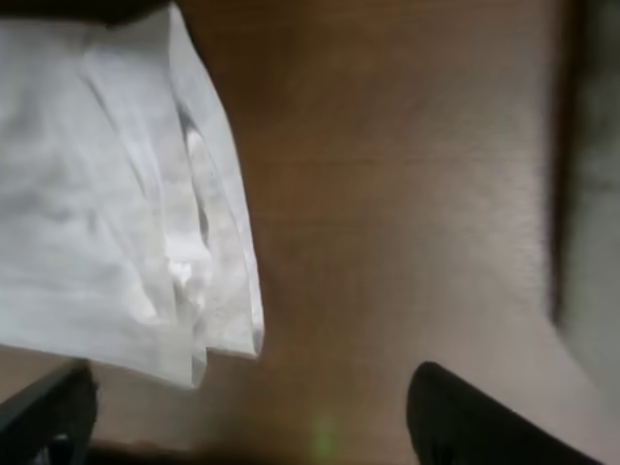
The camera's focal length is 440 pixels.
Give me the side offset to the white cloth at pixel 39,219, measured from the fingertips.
left by 9 cm
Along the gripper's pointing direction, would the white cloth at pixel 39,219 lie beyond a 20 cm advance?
no
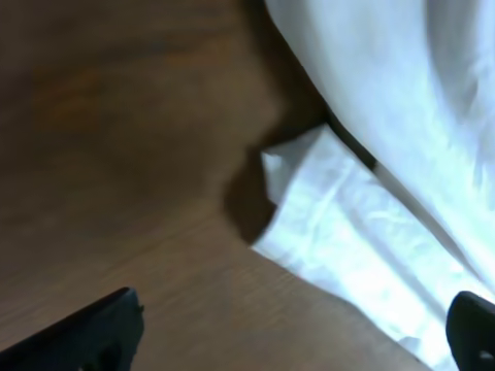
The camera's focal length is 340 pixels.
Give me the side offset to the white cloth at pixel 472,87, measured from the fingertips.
right by 8 cm
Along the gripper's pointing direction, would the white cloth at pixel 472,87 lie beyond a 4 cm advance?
yes
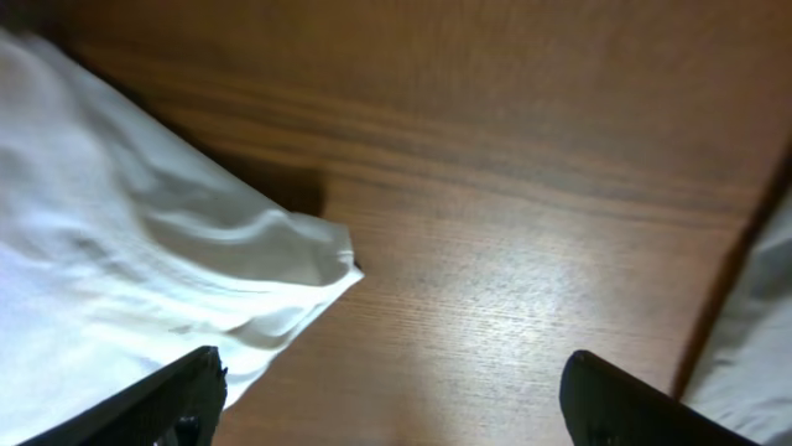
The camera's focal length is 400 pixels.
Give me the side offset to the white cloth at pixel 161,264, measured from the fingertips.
left by 11 cm
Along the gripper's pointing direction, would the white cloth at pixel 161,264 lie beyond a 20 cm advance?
no
